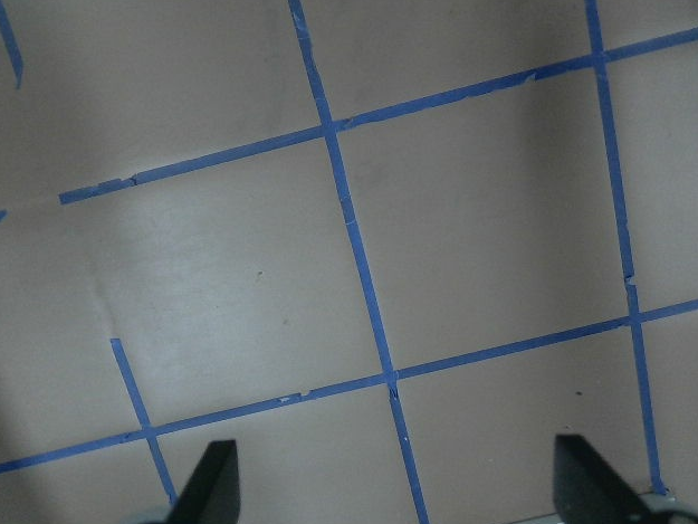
> Is the surface at (298, 180) at less than 20 cm from the camera? Write 1 for yes and 0 for no.
0
> Could you estimate how far the surface at (494, 191) is from the camera?
Depth: 45.8 cm.
> Could you estimate how far the surface at (180, 317) is from the camera?
That's 48.8 cm.
> How far back from the lens is the surface at (179, 34)?
Close to 43.3 cm.
> depth of the surface at (168, 169)
Its depth is about 45.8 cm.
> Taking depth into account, what's the distance between the surface at (180, 317) and the surface at (494, 191)?
That's roughly 31.1 cm.
> camera to the surface at (147, 306) distance pls
It's about 48.6 cm away.
